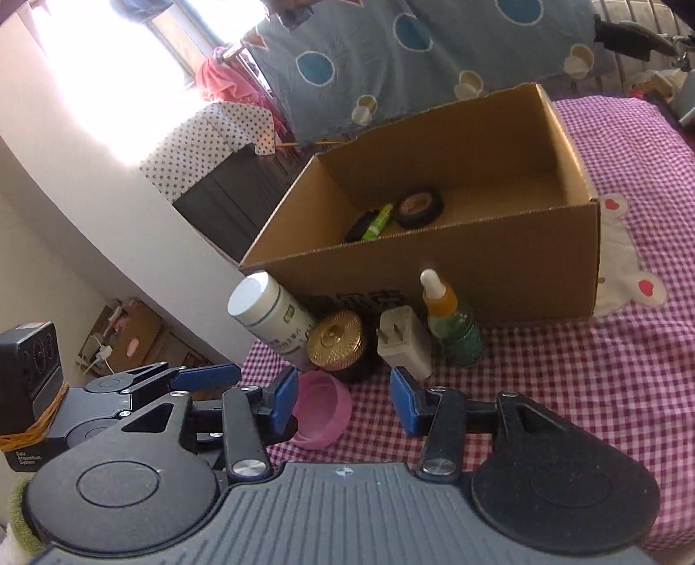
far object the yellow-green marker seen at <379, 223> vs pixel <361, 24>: Pixel <361, 24>.
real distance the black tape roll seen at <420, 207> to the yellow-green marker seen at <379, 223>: 6 cm.
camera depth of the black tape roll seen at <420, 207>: 39 cm.
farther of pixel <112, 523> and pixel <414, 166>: Pixel <414, 166>.
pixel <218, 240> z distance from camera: 117 cm.
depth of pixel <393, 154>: 37 cm.
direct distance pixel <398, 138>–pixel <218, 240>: 99 cm.
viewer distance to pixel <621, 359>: 16 cm.
